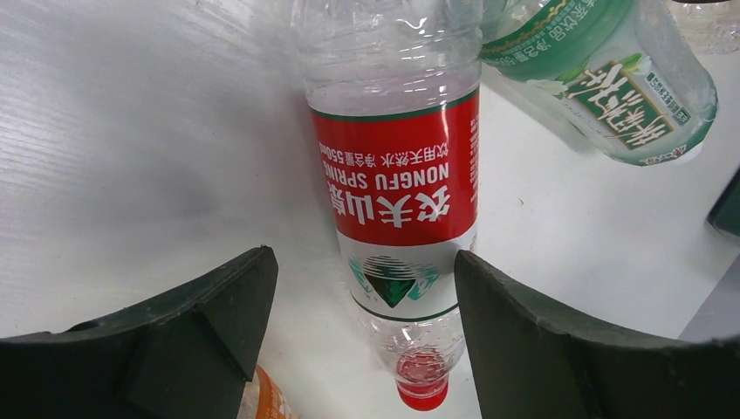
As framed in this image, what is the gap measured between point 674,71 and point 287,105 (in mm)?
178

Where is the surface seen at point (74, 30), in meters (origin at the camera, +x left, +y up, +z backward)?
(0.092, 0.056, -0.115)

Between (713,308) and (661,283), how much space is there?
261 millimetres

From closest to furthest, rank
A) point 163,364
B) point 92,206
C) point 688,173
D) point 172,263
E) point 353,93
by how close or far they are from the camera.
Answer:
point 163,364
point 353,93
point 92,206
point 172,263
point 688,173

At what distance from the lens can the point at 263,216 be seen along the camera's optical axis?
17.1 cm

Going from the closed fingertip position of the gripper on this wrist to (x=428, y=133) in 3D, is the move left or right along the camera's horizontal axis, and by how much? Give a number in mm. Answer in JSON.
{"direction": "right", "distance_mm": 22}

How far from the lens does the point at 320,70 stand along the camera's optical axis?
11.3 centimetres

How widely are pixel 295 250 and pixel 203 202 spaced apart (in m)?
0.050

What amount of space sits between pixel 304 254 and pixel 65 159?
0.336 feet

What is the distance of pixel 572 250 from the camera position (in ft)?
1.071

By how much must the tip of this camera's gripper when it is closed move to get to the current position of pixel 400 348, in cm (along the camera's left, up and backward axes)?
(-1.7, -4.7, -2.8)

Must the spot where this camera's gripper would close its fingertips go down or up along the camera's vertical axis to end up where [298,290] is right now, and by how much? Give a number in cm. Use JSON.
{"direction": "down", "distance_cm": 2.4}

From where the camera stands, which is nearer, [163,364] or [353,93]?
[163,364]

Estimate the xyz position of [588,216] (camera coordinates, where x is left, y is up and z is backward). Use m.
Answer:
(-0.178, -0.002, -0.315)

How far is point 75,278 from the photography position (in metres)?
0.144

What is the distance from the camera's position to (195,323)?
8.5 centimetres

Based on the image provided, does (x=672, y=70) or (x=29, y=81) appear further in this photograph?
(x=672, y=70)

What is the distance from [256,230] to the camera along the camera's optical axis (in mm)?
172

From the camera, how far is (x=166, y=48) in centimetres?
12.7

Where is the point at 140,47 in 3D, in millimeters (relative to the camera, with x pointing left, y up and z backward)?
(78, 55, -124)

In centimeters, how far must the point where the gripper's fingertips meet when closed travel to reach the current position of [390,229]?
2.0

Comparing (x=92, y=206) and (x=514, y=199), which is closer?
(x=92, y=206)

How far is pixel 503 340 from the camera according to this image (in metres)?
0.093

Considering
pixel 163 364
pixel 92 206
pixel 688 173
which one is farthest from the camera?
pixel 688 173

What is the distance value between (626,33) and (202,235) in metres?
0.188

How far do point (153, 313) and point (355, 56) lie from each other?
0.274 ft

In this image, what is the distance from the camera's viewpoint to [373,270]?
148 mm
